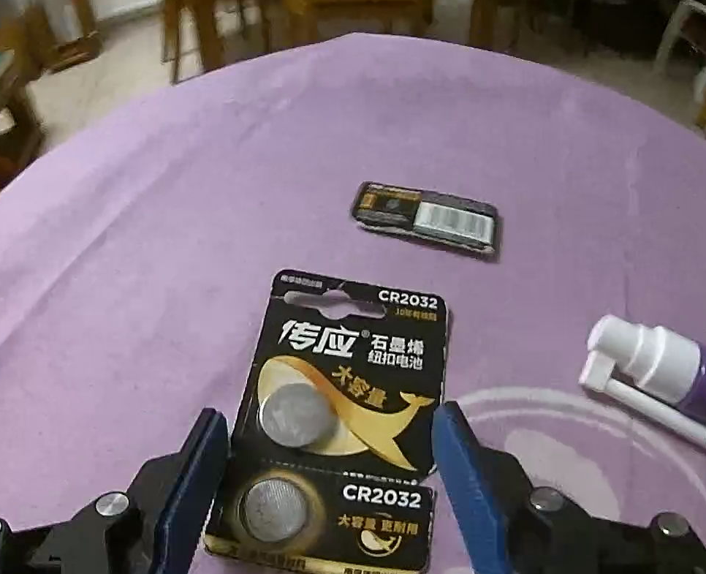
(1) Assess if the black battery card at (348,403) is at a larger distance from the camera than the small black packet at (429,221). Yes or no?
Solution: No
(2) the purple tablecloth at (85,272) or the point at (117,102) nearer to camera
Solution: purple tablecloth at (85,272)
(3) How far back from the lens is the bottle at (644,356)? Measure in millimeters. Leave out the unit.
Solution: 118
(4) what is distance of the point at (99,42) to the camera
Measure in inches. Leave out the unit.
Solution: 93.8
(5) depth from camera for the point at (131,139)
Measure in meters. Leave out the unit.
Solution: 0.221
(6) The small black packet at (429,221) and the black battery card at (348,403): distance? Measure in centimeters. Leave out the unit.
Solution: 8.1
